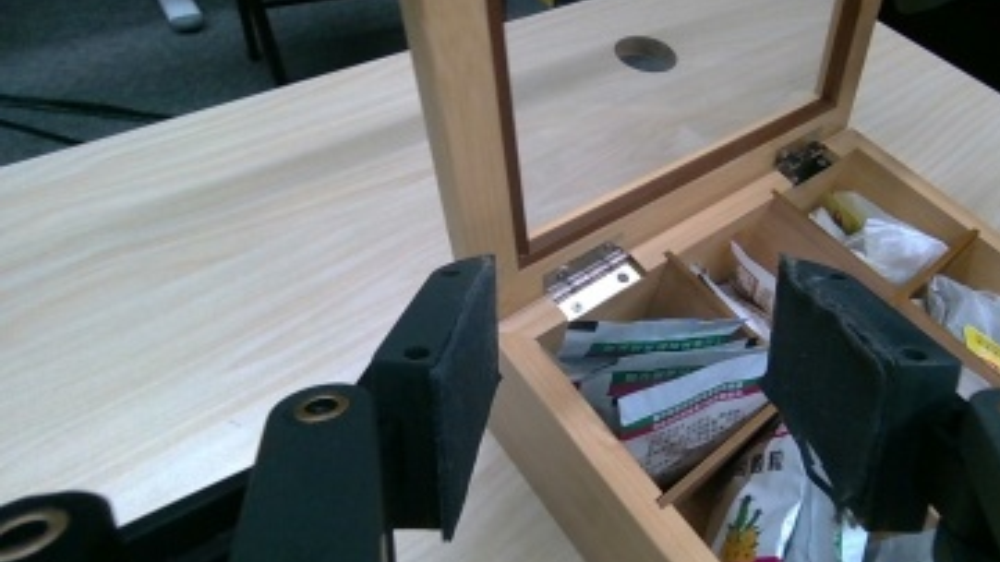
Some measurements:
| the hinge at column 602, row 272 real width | 0.7 in |
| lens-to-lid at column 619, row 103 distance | 8.8 in |
